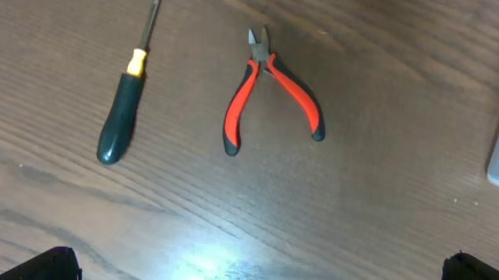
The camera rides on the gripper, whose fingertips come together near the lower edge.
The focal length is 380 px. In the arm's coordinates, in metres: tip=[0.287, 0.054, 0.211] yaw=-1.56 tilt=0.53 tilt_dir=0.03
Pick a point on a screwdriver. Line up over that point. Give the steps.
Screwdriver: pixel (114, 140)
Spot straight below the gripper: (263, 197)
Gap right in the picture ≈ -0.123 m
Gap up in the picture ≈ 0.046 m
Picture right, in the arm's axes = (cos(yaw), sin(yaw)) = (cos(-1.56), sin(-1.56)) = (0.011, -1.000)
Picture up, in the arm's axes = (-sin(yaw), cos(yaw)) = (1.000, 0.011)
Move = gap right · picture right + gap up · picture up = -0.123 · (0.011, -1.000) + 0.046 · (1.000, 0.011) = (0.045, 0.124) m
Target = tip + move = (0.287, 0.054) + (0.045, 0.124) = (0.332, 0.178) m
Length of the move = √(0.045² + 0.124²) = 0.132 m
Lined up to begin with (within 0.02 m)? 0.132 ≥ 0.02, so no
